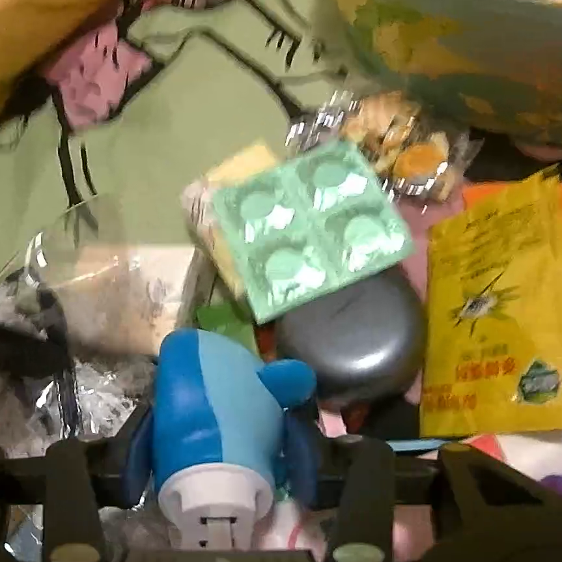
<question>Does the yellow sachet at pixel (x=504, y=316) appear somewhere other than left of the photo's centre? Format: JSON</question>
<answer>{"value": "yes"}</answer>
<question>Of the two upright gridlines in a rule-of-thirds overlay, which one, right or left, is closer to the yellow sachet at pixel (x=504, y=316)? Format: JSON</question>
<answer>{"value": "right"}</answer>
